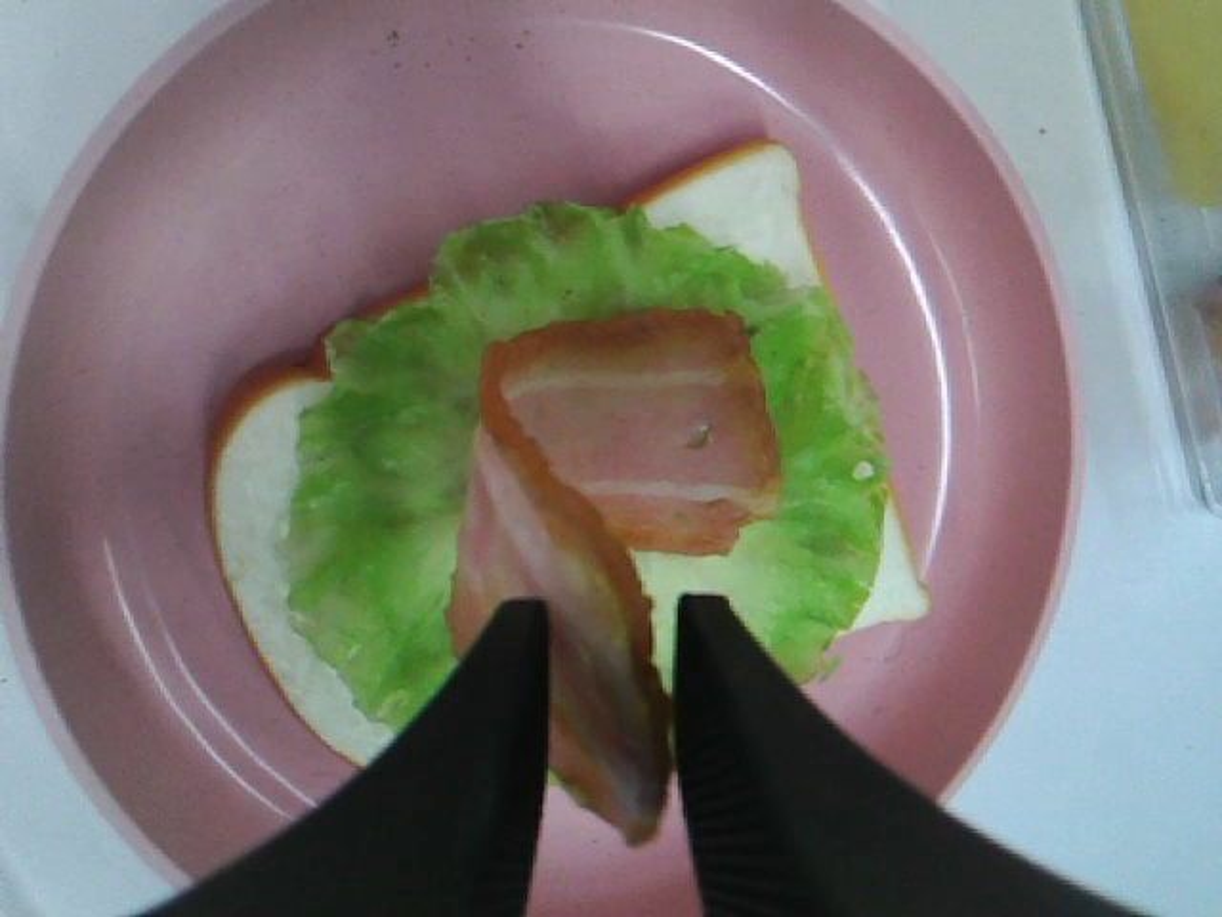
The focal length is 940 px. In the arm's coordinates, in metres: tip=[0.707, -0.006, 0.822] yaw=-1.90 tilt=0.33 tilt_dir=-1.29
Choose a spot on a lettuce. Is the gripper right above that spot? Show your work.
Lettuce: at (384, 447)
Where the gripper would land: (606, 664)
Gap right in the picture ≈ -0.024 m
Gap up in the picture ≈ 0.016 m
Picture right, in the arm's axes = (cos(yaw), sin(yaw)) = (cos(-1.90), sin(-1.90)) = (-0.323, -0.946)
Picture up, in the arm's axes = (-sin(yaw), cos(yaw)) = (0.946, -0.323)
Move = gap right × picture right + gap up × picture up = -0.024 × (-0.323, -0.946) + 0.016 × (0.946, -0.323) = (0.023, 0.018) m
Goal = tip + move = (0.707, -0.006) + (0.023, 0.018) = (0.730, 0.012) m
Distance to move = √(0.023² + 0.018²) = 0.029 m
Lined up (within 0.02 m)? 0.029 ≥ 0.02, so no
